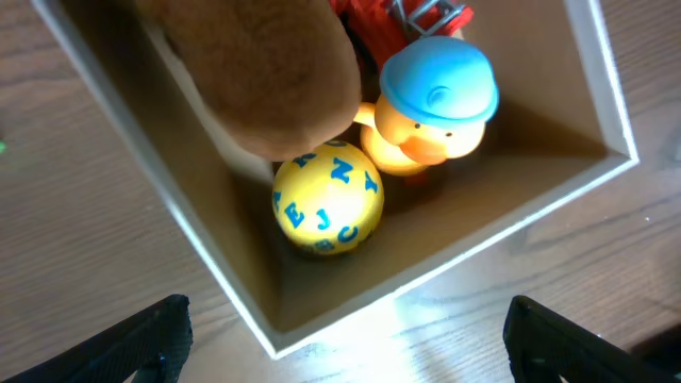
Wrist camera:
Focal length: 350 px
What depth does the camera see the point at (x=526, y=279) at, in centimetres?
Roughly 28.3 centimetres.

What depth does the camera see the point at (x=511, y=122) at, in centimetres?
Roughly 21.6 centimetres.

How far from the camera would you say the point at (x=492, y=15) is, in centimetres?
Roughly 18.3 centimetres.

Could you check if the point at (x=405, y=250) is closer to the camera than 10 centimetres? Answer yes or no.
No.

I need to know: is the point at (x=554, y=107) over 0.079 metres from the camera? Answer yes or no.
Yes.

